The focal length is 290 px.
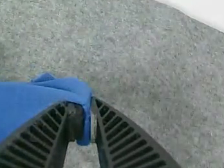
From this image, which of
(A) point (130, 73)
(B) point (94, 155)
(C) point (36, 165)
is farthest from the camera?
(A) point (130, 73)

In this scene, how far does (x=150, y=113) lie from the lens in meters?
0.385

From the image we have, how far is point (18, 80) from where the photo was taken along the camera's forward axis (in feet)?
1.127

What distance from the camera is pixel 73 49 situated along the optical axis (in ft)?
1.230

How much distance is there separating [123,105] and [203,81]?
5.15 inches

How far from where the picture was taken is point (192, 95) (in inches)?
16.20

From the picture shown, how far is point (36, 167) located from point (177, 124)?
323 mm

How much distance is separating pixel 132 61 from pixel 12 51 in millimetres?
158

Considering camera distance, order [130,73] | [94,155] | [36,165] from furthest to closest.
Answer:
[130,73] → [94,155] → [36,165]

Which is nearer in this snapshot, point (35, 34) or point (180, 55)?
point (35, 34)

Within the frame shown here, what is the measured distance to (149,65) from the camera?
0.403m

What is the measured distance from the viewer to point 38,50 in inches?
14.20

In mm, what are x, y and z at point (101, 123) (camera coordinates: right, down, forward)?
(-4, 15, 115)

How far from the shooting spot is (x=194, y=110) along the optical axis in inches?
15.99

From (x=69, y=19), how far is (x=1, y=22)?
0.285ft

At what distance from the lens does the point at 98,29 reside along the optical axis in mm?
394

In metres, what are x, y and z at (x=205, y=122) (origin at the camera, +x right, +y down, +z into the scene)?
(0.127, 0.052, 0.407)

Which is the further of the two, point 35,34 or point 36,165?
point 35,34

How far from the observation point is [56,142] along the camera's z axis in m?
0.106

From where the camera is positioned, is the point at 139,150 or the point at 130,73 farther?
the point at 130,73

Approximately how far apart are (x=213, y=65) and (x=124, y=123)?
0.358 metres

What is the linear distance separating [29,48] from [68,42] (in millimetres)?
50

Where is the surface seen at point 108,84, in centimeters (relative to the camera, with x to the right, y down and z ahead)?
(-0.5, 0.1, 37.7)
